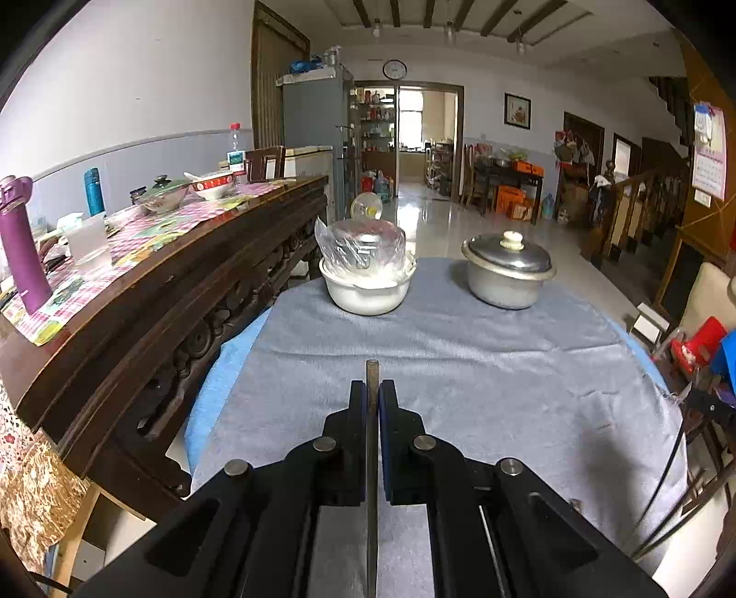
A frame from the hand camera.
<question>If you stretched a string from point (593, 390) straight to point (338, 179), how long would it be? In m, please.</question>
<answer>approximately 2.765 meters</answer>
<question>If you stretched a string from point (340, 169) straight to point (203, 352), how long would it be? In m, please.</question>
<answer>approximately 2.654 meters</answer>
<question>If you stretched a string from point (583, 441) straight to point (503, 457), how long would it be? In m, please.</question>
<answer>approximately 0.132 meters</answer>
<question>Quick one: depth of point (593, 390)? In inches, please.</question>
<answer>approximately 13.7 inches</answer>
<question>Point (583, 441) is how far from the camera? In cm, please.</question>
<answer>approximately 27.7 centimeters</answer>
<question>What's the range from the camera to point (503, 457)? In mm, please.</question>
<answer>approximately 290 millimeters</answer>
